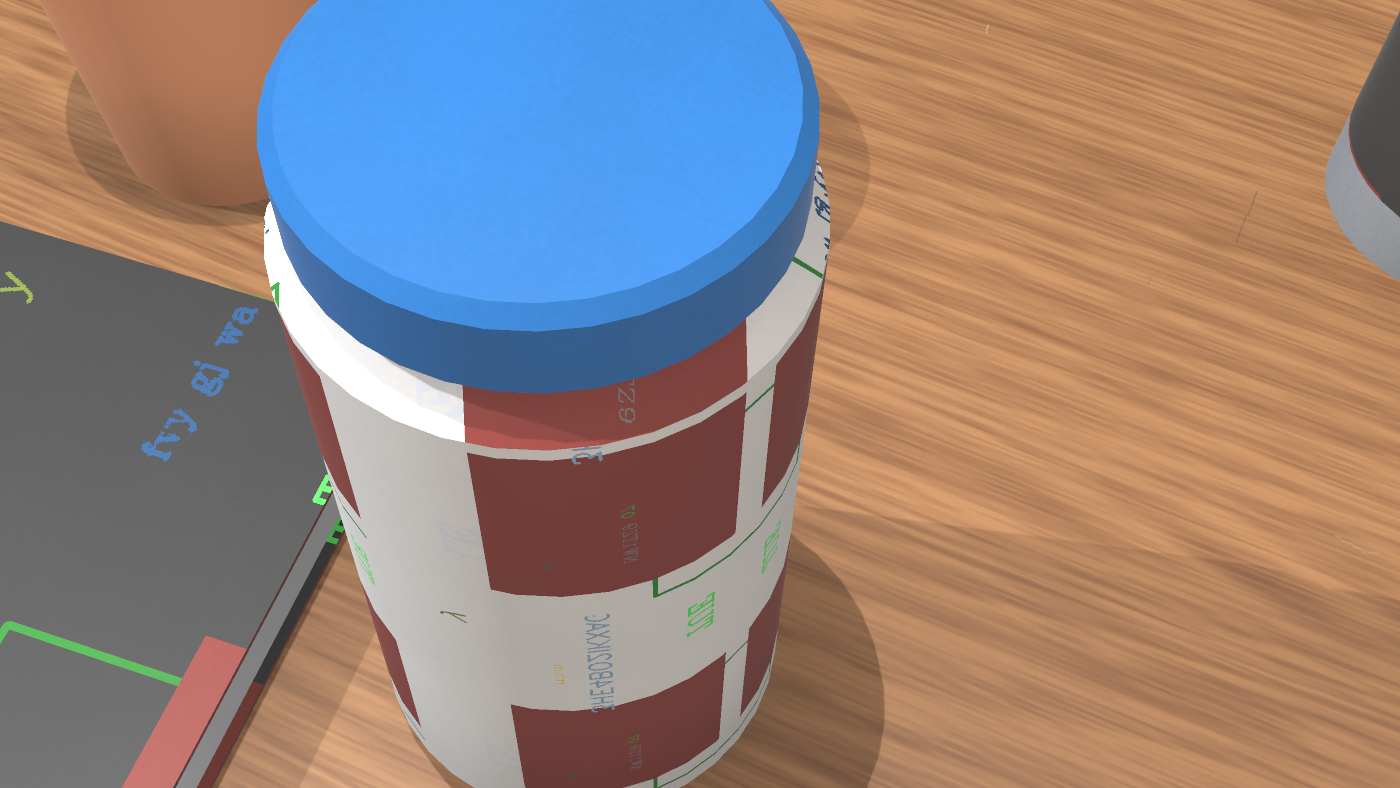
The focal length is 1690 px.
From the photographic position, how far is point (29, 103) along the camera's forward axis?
1.198 ft

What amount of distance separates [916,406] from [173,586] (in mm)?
140

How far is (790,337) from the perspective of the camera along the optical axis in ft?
0.627

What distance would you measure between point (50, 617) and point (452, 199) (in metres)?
0.146

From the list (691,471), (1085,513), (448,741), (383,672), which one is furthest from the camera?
(1085,513)

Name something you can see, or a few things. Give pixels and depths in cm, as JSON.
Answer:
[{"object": "jar", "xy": [556, 358], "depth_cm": 17.2}]

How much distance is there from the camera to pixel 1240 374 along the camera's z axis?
0.332 meters

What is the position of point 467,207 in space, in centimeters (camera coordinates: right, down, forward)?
(-2.4, -1.9, 17.4)

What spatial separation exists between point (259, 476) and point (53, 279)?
0.062 metres

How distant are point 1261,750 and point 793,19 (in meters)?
0.190

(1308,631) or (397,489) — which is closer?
(397,489)

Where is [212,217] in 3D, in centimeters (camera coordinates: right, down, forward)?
(-10.0, -3.6, 34.9)

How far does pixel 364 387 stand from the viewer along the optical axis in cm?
18.4

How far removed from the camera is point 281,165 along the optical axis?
0.177 metres

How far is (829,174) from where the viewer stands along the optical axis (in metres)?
0.359

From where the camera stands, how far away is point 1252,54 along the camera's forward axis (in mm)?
382

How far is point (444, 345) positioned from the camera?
172 millimetres
